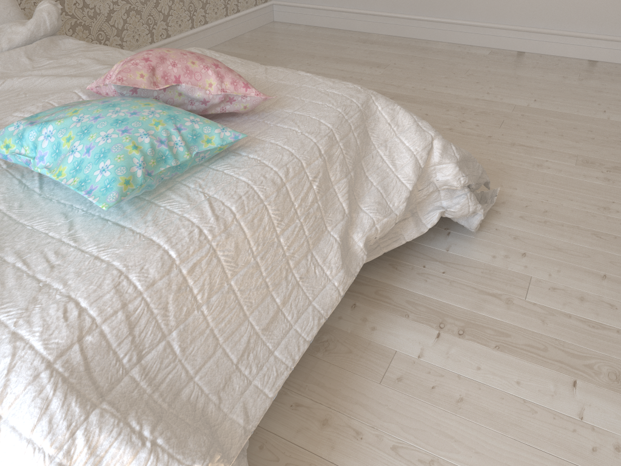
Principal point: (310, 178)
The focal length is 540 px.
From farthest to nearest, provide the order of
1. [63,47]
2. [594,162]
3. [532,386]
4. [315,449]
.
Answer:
[594,162] → [63,47] → [532,386] → [315,449]

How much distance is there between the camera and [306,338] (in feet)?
3.49

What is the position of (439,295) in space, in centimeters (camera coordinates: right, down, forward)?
(36, 33, 150)

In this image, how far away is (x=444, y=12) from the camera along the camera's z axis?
11.8 feet

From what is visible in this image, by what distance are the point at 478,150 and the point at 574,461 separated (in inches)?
54.8

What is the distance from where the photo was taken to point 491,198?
187cm

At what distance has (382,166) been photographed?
1451 mm

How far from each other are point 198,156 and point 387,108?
62cm

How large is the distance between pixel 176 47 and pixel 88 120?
2.48m

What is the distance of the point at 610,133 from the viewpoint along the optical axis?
2393mm

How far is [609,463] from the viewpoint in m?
1.07

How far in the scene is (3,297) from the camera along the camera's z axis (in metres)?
0.78

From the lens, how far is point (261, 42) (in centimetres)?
374

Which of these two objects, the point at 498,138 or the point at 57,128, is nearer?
the point at 57,128

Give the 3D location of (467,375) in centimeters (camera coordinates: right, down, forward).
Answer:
(37, 46, 126)

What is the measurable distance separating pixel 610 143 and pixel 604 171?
0.28m

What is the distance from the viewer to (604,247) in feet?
5.51

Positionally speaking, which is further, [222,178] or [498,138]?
[498,138]

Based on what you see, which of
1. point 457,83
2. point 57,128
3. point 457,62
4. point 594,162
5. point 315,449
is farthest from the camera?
point 457,62

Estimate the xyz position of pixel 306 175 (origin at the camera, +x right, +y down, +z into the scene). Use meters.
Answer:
(-0.01, -0.01, 1.20)

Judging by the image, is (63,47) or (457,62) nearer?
(63,47)

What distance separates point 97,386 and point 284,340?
38cm

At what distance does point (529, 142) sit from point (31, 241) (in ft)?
6.67
